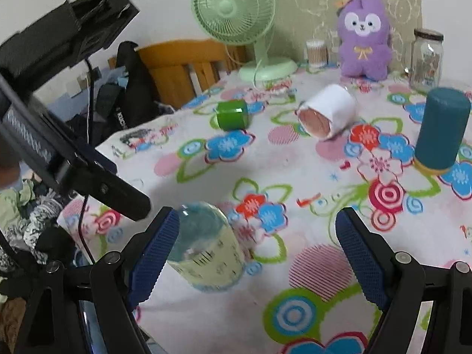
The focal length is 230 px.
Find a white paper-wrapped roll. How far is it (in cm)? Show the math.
Pixel: (330, 110)
Opposite edges: (316, 94), (341, 130)
Span in the image = √((341 − 316)² + (130 − 94)²) = 44 px
Physical span ≈ 6.6 cm
Distance = focal length × physical span ÷ span in the image = 230 × 6.6 ÷ 44 = 34.5 cm
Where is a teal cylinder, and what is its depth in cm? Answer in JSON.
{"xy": [446, 113], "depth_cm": 19.3}
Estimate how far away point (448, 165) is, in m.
0.23
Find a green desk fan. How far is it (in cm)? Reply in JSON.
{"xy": [234, 3], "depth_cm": 44.1}
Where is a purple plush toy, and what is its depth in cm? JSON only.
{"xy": [363, 24], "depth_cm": 45.0}
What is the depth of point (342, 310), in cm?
15.4
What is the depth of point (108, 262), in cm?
6.5
